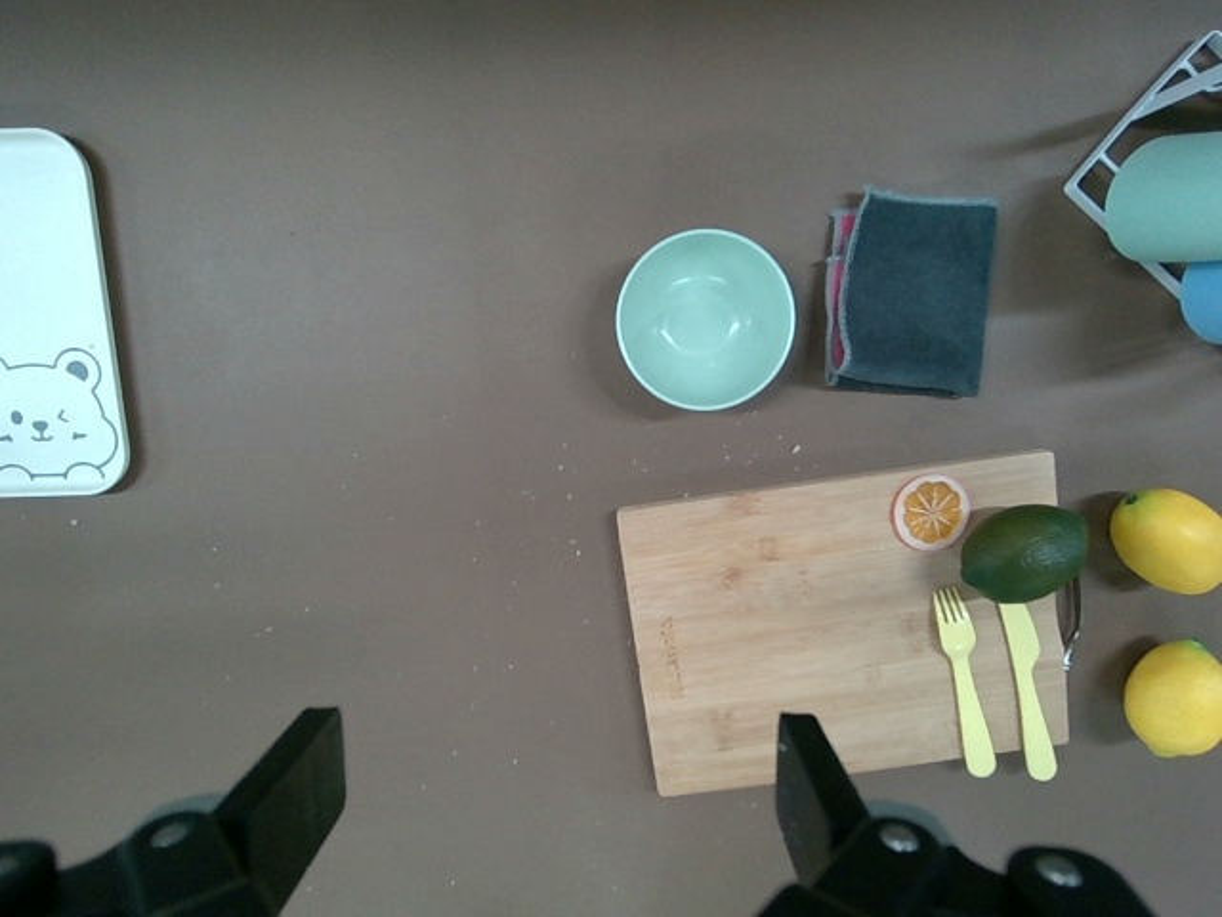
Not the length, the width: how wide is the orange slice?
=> 5.6 cm.
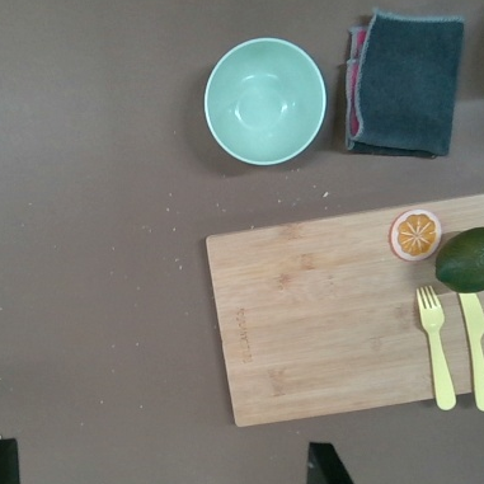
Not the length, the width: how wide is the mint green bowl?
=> 11.9 cm.
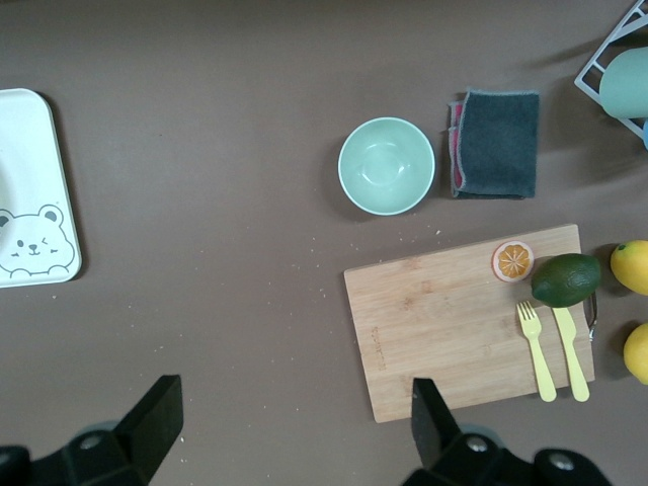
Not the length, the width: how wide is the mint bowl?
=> 11.9 cm.
